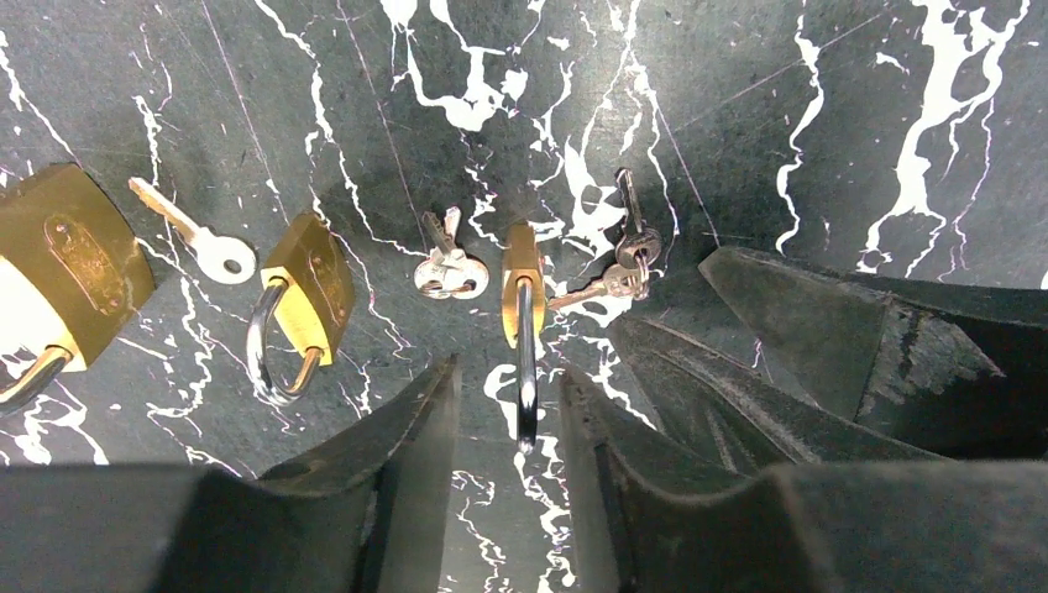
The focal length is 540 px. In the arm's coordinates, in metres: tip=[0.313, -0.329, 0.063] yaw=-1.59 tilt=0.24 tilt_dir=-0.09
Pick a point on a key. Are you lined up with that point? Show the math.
Key: pixel (228, 262)
Spot straight below the gripper: (505, 280)
Offset right in the image ≈ -0.093 m
Offset up in the image ≈ 0.007 m
Image right, in the arm's axes = (cos(yaw), sin(yaw)) = (cos(-1.59), sin(-1.59)) = (-0.019, -1.000)
Image up, in the arm's axes = (-sin(yaw), cos(yaw)) = (1.000, -0.019)
Move = offset right × image right + offset up × image up = -0.093 × (-0.019, -1.000) + 0.007 × (1.000, -0.019) = (0.009, 0.093) m
New position = tip + move = (0.313, -0.329) + (0.009, 0.093) = (0.322, -0.236) m
Distance to move = √(0.009² + 0.093²) = 0.093 m
Lined up (within 0.02 m)? 0.093 ≥ 0.02, so no
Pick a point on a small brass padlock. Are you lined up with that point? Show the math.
Small brass padlock: pixel (78, 284)
Spot straight below the gripper: (505, 280)
Offset right in the image ≈ -0.120 m
Offset up in the image ≈ 0.018 m
Image right, in the arm's axes = (cos(yaw), sin(yaw)) = (cos(-1.59), sin(-1.59)) = (-0.019, -1.000)
Image up, in the arm's axes = (-sin(yaw), cos(yaw)) = (1.000, -0.019)
Move = offset right × image right + offset up × image up = -0.120 × (-0.019, -1.000) + 0.018 × (1.000, -0.019) = (0.020, 0.120) m
New position = tip + move = (0.313, -0.329) + (0.020, 0.120) = (0.333, -0.209) m
Distance to move = √(0.020² + 0.120²) = 0.122 m
Lined up (within 0.02 m)? 0.122 ≥ 0.02, so no
